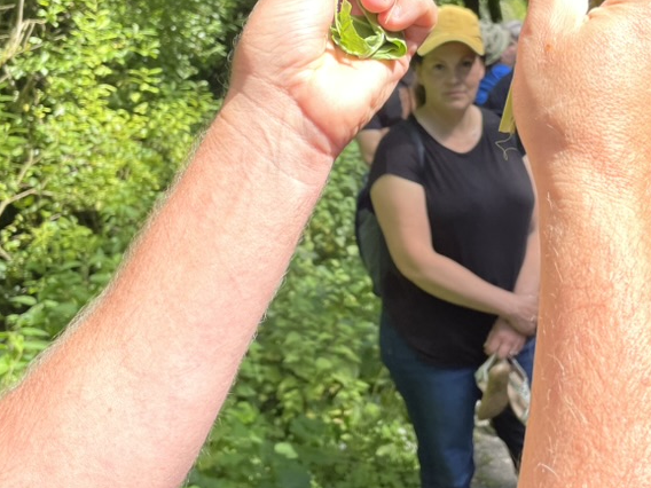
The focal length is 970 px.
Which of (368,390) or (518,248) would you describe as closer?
(518,248)

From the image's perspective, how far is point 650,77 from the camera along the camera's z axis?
1.09m

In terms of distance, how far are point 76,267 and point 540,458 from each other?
4330 mm

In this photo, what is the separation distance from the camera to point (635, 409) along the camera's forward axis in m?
0.92

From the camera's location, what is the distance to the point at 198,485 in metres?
3.67

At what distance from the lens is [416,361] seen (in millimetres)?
3407

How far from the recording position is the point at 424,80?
3324 millimetres

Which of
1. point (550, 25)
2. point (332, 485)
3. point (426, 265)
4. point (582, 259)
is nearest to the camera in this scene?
point (582, 259)

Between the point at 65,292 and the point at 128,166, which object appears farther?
the point at 128,166

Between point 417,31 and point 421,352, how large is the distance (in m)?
1.87

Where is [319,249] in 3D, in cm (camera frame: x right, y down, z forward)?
(-4, 3, 649)

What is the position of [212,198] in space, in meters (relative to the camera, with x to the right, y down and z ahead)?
(-0.15, -0.06, 1.29)

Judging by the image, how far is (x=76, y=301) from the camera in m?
4.31

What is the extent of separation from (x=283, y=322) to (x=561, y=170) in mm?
3974

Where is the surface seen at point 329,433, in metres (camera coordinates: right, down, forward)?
(0.02, 0.86, 4.45)

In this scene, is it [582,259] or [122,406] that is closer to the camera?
[582,259]

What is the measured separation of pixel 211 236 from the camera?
1264 mm

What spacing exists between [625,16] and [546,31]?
0.31ft

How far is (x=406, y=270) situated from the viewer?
10.8ft

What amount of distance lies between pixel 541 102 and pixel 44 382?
0.74 metres

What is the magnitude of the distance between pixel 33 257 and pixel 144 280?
13.2ft

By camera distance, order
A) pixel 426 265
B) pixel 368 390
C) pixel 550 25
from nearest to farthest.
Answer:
1. pixel 550 25
2. pixel 426 265
3. pixel 368 390

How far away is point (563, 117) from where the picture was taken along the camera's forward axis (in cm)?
107
